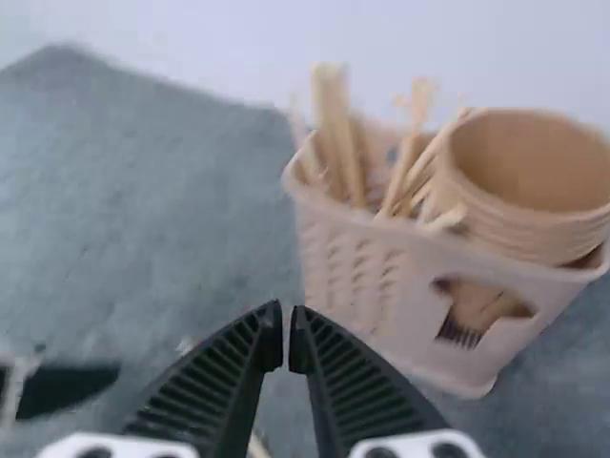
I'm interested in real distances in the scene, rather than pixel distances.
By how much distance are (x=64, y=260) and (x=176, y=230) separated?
99 mm

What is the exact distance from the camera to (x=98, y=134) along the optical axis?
48.1 centimetres

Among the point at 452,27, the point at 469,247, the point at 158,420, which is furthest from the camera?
the point at 452,27

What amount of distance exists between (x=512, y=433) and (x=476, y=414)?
0.077 ft

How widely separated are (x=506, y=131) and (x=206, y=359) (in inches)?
7.00

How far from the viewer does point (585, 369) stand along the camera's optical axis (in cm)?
29.8

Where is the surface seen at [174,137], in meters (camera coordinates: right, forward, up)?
(-0.137, 0.471, 0.095)

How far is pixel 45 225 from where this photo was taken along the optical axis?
16.00 inches

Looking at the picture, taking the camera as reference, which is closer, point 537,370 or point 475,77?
point 537,370

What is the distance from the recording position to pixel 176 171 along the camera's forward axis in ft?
1.443

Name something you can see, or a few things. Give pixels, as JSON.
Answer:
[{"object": "basket", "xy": [381, 277]}]

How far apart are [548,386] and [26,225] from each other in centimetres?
45.3

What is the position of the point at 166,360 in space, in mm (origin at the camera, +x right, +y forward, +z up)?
(-99, 320, -99)

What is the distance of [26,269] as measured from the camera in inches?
14.87

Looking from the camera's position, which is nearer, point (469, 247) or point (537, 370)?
point (469, 247)

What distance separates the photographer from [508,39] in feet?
1.131

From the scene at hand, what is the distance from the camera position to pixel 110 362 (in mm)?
321

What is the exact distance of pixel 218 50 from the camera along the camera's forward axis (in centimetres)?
48.1
